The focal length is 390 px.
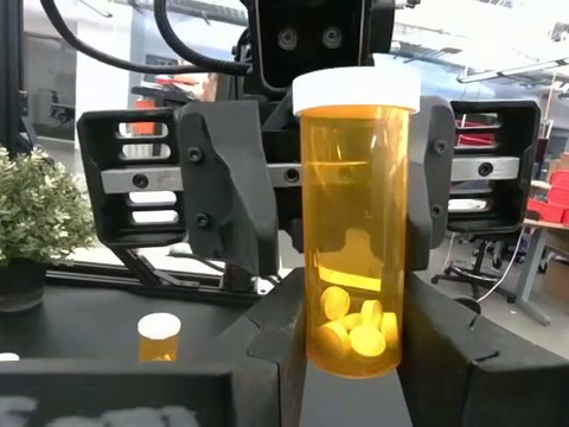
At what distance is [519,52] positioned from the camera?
15.167 feet

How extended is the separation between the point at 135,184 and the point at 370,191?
109mm

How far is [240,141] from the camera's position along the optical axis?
5.06 inches

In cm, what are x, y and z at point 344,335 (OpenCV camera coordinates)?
(1.3, 2.6, 8.0)

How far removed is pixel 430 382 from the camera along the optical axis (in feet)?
0.235

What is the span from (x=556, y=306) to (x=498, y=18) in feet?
11.353

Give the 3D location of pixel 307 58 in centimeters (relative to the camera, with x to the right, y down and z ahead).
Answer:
(1.0, -6.7, 16.6)

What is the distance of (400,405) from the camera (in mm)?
454

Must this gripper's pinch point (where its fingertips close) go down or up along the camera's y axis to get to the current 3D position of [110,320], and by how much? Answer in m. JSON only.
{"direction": "down", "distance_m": 0.133}

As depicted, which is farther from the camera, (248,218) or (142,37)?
(142,37)

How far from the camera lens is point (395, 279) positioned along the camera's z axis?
0.083m

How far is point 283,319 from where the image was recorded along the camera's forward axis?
7.2cm

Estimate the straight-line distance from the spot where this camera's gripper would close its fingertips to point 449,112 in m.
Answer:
0.075

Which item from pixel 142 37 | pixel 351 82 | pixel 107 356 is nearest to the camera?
pixel 351 82

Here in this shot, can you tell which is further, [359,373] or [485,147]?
[485,147]

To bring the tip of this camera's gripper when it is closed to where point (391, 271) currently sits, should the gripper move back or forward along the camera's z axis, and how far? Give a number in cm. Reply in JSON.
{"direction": "back", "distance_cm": 2.6}

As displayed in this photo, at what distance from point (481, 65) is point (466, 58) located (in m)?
0.216

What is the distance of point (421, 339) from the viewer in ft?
0.247

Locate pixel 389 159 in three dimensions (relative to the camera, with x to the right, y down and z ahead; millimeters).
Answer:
(22, -11, 78)

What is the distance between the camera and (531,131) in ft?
0.489

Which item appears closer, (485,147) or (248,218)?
(248,218)

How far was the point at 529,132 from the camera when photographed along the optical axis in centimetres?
15.0

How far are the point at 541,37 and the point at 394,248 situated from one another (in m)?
5.788

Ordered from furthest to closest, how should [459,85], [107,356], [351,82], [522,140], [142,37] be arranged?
[459,85] → [142,37] → [107,356] → [522,140] → [351,82]

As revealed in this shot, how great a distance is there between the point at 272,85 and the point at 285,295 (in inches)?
4.50

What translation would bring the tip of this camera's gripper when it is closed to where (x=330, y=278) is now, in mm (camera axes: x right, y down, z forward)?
(-7, -5, -26)

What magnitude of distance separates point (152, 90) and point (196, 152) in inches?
110.39
